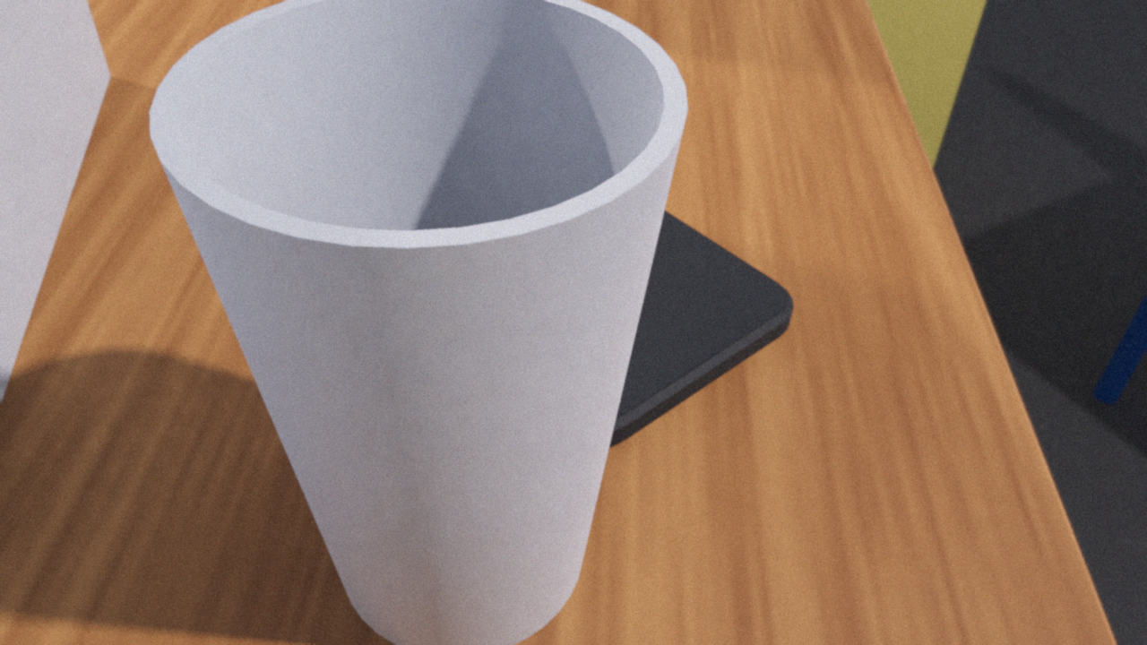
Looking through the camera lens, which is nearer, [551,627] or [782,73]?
[551,627]

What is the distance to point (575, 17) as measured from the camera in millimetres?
149

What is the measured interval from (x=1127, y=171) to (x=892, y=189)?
61.02 inches

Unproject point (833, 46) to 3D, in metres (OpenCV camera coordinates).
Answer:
(0.096, -0.102, 0.367)

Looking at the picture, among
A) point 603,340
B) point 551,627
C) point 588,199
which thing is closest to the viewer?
point 588,199

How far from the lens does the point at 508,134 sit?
166 millimetres

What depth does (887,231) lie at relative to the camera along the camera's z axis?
28.2 centimetres

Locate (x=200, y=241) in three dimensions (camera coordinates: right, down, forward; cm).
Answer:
(-4.6, -1.0, 12.1)

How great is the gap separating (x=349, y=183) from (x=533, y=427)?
59mm

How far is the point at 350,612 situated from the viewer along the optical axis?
187mm

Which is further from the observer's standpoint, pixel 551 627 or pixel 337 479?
pixel 551 627

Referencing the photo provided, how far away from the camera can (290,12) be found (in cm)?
14.6

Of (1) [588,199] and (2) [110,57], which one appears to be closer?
(1) [588,199]

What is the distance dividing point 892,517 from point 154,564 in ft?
0.490

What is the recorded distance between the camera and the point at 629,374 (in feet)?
0.738

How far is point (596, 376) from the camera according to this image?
5.42 inches

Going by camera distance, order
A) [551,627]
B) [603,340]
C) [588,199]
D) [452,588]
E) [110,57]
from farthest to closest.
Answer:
[110,57], [551,627], [452,588], [603,340], [588,199]

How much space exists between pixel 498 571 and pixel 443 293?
6.6 centimetres

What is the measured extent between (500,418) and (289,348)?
2.8 centimetres

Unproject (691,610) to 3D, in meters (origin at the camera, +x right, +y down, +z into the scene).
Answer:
(0.023, 0.055, 0.189)

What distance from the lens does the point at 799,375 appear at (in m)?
0.238

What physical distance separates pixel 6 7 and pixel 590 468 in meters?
0.202

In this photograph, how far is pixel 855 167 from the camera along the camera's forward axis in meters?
0.306
